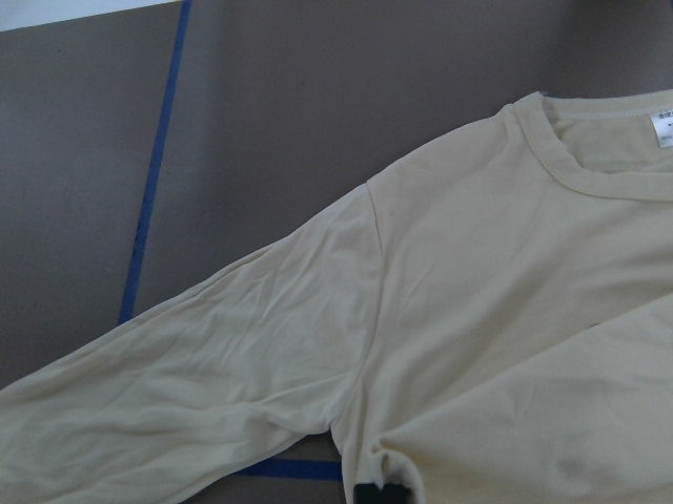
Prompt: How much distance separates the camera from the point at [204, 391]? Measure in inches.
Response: Roughly 12.3 inches.

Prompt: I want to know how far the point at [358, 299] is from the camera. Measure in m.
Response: About 0.315 meters from the camera.

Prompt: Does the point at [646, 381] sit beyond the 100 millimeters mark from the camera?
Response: yes

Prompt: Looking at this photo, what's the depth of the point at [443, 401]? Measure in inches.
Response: 11.0 inches or so.

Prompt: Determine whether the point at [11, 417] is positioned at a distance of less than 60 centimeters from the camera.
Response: yes

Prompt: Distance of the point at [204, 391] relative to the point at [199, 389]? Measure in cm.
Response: Roughly 0.4 centimeters.

